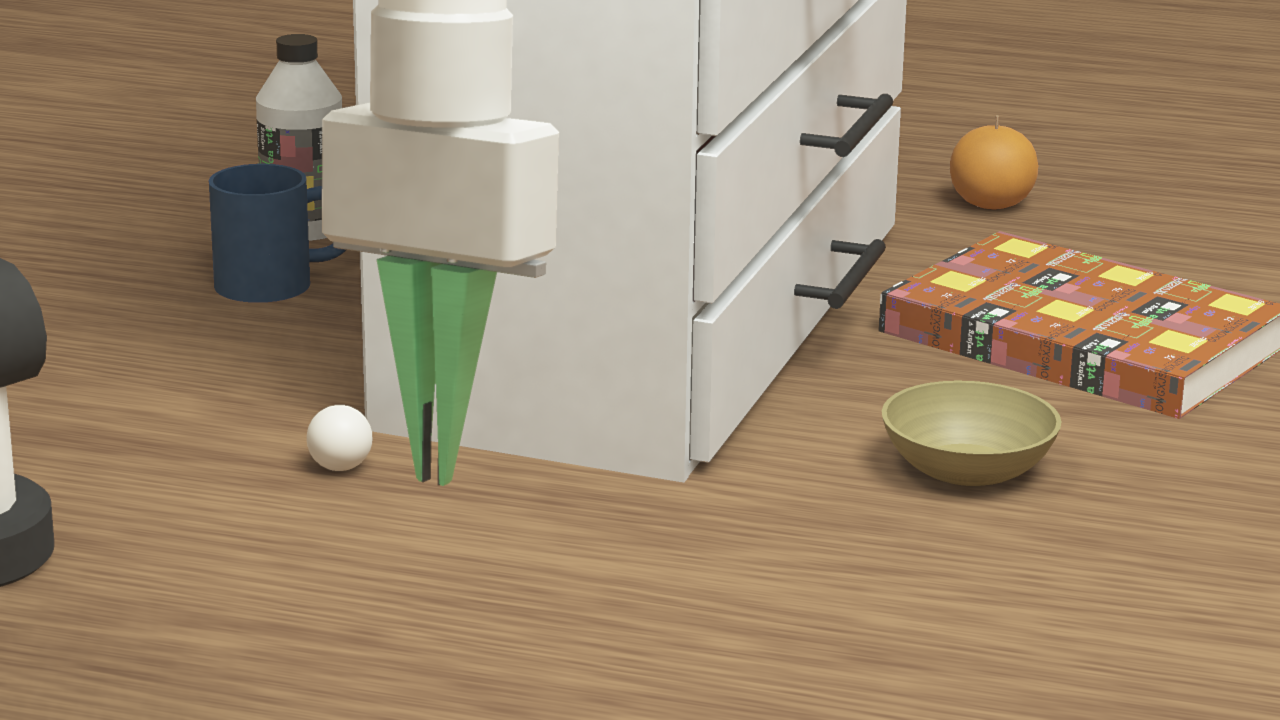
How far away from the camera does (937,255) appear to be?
79.26 inches

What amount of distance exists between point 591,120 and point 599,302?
0.11 metres

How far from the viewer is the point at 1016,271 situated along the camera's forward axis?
1905mm

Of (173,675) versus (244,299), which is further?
(244,299)

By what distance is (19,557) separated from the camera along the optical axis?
1.51m

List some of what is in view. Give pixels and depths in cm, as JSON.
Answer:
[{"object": "mug", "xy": [262, 232], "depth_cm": 189.0}, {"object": "bowl", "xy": [970, 430], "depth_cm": 170.3}]

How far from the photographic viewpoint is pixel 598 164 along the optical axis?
1.59 metres

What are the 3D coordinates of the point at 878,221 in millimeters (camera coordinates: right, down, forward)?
(174, -101, 1993)

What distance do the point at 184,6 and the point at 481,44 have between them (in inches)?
60.11

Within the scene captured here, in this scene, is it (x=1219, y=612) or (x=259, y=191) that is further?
(x=259, y=191)

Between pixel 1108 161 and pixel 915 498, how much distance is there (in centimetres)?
66.7

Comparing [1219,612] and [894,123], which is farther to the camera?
[894,123]

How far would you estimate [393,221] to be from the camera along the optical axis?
116.4cm

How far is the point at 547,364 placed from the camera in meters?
1.65

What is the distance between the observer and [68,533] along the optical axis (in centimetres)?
157.7

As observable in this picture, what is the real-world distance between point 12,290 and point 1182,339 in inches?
30.09

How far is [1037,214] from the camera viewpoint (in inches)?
82.59

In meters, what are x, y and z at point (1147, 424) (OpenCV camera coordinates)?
(0.324, 0.041, 1.739)
